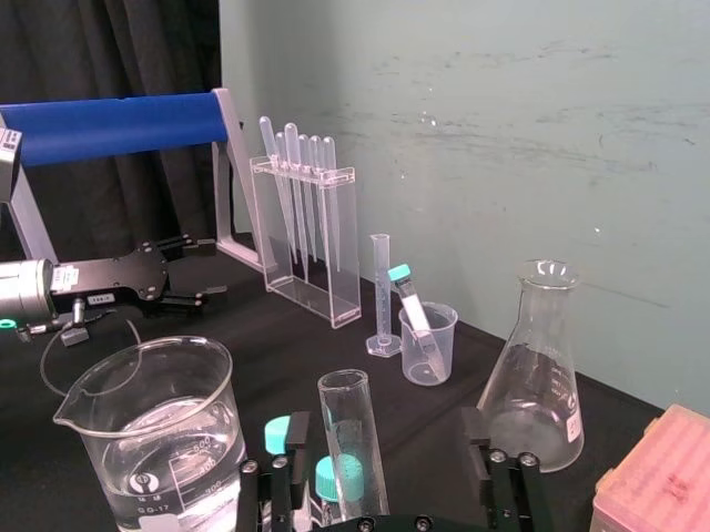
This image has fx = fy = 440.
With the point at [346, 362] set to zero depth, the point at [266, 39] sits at 0.687 metres.
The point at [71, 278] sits 0.392 metres from the camera.
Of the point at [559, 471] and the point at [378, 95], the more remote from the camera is the point at [378, 95].
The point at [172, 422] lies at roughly 0.238 metres from the camera.
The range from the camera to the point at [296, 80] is 1.107 metres.
